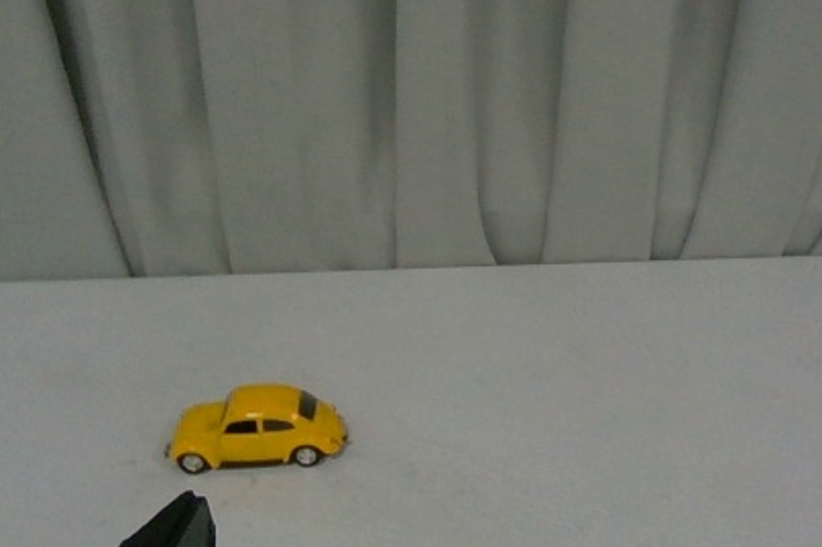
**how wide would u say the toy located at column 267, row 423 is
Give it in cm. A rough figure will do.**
5 cm

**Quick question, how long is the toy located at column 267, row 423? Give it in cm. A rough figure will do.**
10 cm

